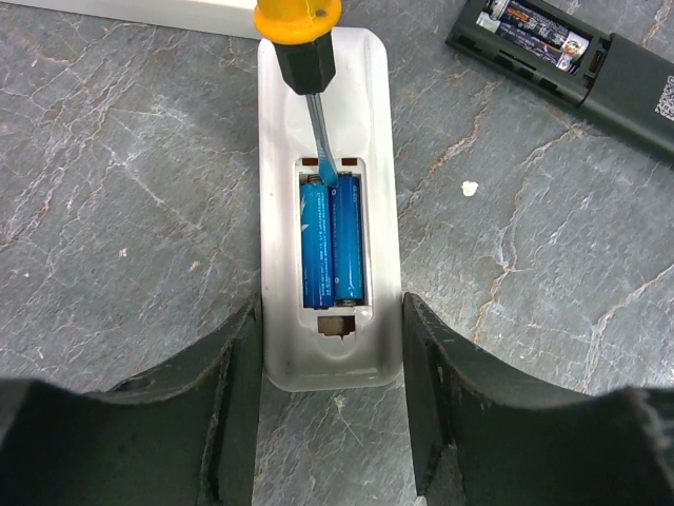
Prompt: Is the spot at pixel 167,473 nearer the camera than the spot at pixel 362,255, or is it the reverse? Format: JSON
Response: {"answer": "spot at pixel 167,473"}

Prompt: I'd like the distance from the camera to the spot at pixel 292,303. Give it in meters. Format: JSON
Response: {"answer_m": 0.139}

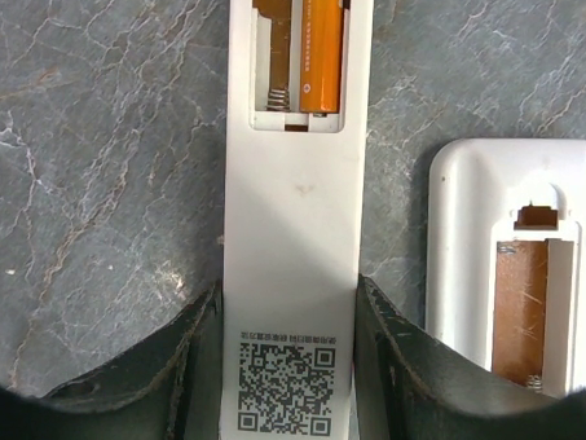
Prompt: Is the spot at pixel 581,379 nearer the camera than the spot at pixel 377,304, or is it the reverse? Format: JSON
Response: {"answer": "spot at pixel 377,304"}

Prompt: I'd like the distance from the camera to the spot at pixel 317,209. Give it in meters. Format: JSON
Response: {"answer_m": 0.130}

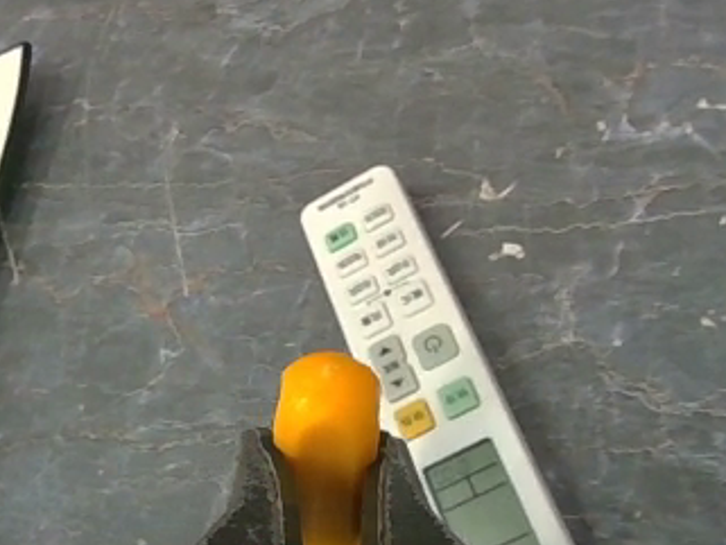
Prompt: Is the spot at pixel 163,145 nearer the camera than the spot at pixel 405,279, or is it the reverse? Format: JSON
Response: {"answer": "spot at pixel 405,279"}

Prompt: I'd like the distance from the camera to the spot at pixel 634,310. Give it in meters. Format: JSON
Response: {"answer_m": 0.261}

